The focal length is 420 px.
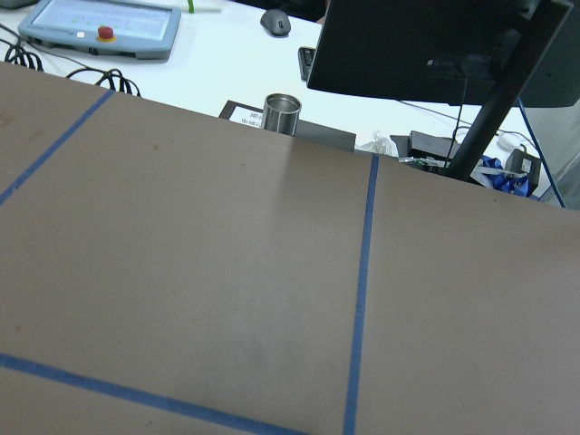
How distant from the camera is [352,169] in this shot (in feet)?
1.93

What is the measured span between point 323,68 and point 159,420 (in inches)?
19.58

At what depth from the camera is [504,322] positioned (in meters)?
0.46

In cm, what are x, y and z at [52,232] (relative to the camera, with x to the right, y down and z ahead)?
(-24.5, 1.7, 42.9)

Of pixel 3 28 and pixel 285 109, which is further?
pixel 3 28

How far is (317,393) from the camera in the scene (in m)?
0.37

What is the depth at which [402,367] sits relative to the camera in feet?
1.31

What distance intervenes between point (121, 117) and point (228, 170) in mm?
172

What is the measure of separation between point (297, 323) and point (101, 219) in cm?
23.7

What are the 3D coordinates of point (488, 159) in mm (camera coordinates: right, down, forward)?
(364, -105, 772)

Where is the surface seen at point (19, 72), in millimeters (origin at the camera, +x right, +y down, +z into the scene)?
(-390, -207, 599)

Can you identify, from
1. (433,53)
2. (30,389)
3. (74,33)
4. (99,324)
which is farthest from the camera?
(74,33)

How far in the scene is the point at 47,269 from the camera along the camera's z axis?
1.313ft

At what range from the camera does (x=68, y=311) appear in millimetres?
376

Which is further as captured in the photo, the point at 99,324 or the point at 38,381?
the point at 99,324

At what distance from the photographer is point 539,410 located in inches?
15.50

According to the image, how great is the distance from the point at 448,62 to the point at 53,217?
57.9 centimetres

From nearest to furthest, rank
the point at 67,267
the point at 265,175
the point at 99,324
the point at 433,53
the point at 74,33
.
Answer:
the point at 99,324 < the point at 67,267 < the point at 265,175 < the point at 433,53 < the point at 74,33

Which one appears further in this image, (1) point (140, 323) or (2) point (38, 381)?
(1) point (140, 323)

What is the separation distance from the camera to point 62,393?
32.9 cm

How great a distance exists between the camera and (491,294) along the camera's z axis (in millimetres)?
482

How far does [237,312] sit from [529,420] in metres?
0.29

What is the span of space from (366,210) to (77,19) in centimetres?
76.6
